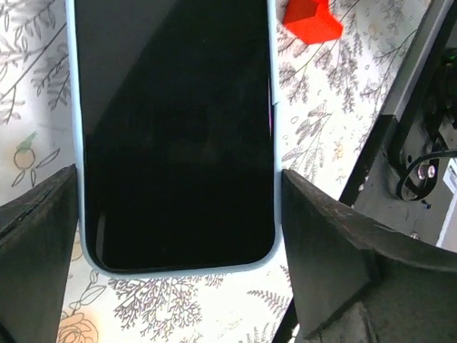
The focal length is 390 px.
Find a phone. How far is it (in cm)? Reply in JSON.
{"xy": [173, 62], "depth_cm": 14.1}
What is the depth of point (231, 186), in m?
0.14
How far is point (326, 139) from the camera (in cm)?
25.6
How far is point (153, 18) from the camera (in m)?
0.14
